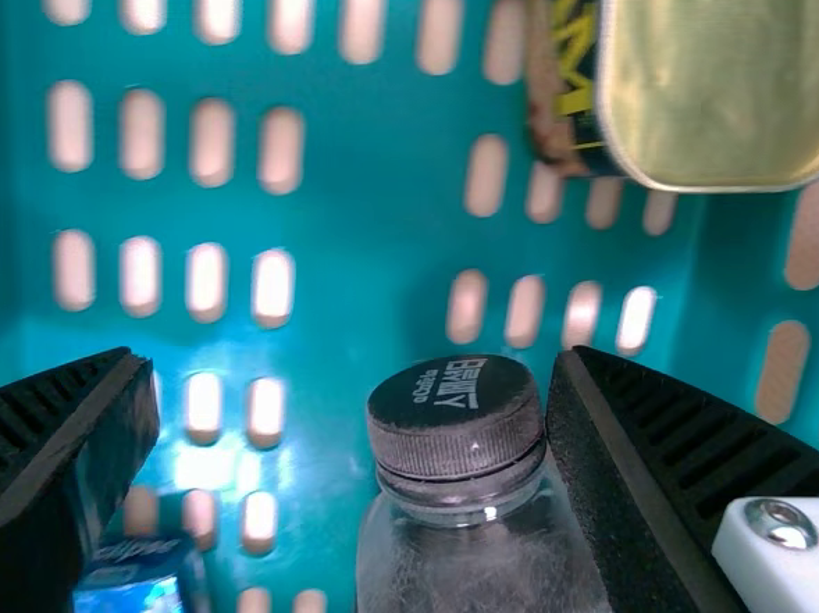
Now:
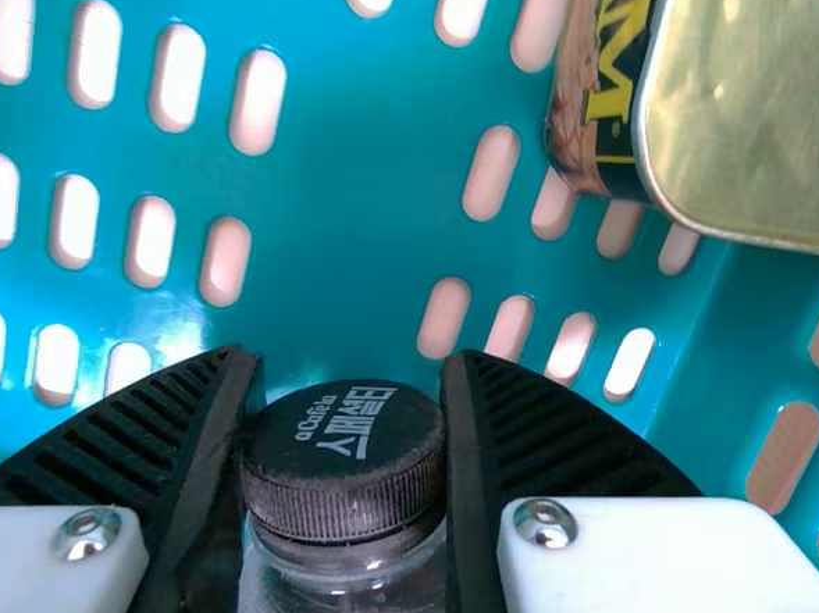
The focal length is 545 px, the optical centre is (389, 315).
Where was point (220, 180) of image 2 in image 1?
[259, 220]
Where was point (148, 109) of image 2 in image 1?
[189, 172]
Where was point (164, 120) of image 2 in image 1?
[204, 179]
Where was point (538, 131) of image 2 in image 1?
[521, 133]
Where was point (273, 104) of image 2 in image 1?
[294, 149]
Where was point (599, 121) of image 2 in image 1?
[573, 116]
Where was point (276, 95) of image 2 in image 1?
[294, 141]
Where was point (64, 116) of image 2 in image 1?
[122, 189]
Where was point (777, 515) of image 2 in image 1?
[786, 421]
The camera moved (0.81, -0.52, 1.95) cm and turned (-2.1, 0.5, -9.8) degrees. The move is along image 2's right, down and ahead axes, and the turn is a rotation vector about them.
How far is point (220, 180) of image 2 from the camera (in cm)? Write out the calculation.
Match in image 1: (259, 220)
Lens distortion: small
Corrected for the turn = (259, 220) rotated by (2.1, -0.5, 9.8) degrees = (273, 178)
Disparity in x = 273 - 220 = 53 px
Pixels from centre = 273 - 389 = -116 px
Depth = (focal length × move right - pixels from centre × move ahead) / disparity = (545 × 0.81 - (-116) × 1.95) / 53 = (441.45 - (-226.2)) / 53 = 667.65 / 53 = 12.6 cm
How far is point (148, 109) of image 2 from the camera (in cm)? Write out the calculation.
Match in image 1: (189, 172)
Lens distortion: small
Corrected for the turn = (189, 172) rotated by (2.1, -0.5, 9.8) degrees = (211, 117)
Disparity in x = 211 - 148 = 63 px
Pixels from centre = 211 - 389 = -178 px
Depth = (focal length × move right - pixels from centre × move ahead) / disparity = (545 × 0.81 - (-178) × 1.95) / 63 = (441.45 - (-347.1)) / 63 = 788.55 / 63 = 12.5 cm
